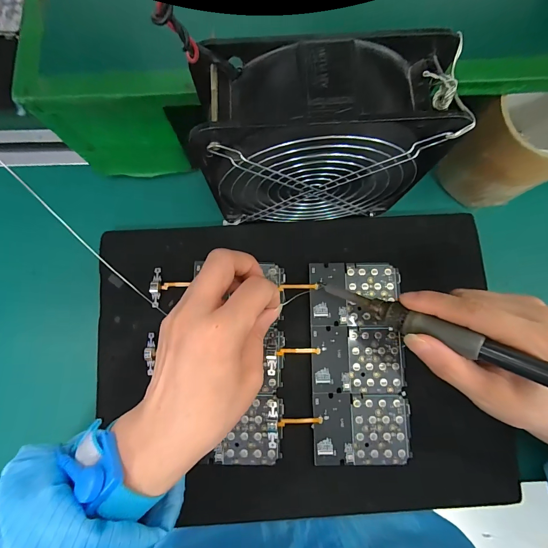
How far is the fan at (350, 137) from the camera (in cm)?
21.9
